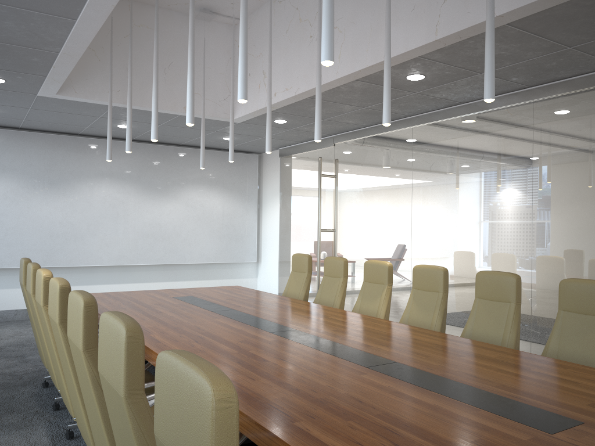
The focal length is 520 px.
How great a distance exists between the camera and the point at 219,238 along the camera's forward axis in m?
11.4

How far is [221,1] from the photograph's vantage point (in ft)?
24.2

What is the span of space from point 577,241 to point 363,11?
11.4 ft

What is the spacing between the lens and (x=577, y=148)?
226 inches

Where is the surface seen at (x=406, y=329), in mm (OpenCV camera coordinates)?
(946, 926, 4476)

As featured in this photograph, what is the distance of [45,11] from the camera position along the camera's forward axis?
13.8 feet

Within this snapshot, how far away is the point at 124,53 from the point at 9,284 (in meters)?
4.92

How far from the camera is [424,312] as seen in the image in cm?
518

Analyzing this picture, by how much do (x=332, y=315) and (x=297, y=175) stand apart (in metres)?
5.83

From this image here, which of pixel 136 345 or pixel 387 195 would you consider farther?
pixel 387 195

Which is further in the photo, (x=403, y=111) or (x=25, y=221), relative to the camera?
(x=25, y=221)

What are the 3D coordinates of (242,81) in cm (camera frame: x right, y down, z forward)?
(-38, -97, 353)

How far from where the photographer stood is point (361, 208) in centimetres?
890

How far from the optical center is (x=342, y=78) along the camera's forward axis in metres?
5.92

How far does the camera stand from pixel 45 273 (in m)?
3.91

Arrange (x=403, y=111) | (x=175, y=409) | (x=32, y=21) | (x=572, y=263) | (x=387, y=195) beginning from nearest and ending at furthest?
(x=175, y=409) → (x=32, y=21) → (x=572, y=263) → (x=403, y=111) → (x=387, y=195)

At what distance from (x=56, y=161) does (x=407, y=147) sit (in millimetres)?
6399

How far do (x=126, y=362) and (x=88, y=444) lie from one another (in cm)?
193

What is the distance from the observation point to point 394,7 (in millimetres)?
5145

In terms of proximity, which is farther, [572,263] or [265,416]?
[572,263]

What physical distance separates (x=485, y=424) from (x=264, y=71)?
612 cm

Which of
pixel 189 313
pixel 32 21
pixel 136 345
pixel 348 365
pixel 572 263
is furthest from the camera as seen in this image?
pixel 572 263

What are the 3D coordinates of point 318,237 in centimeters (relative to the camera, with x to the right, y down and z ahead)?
(39, 28, 964)
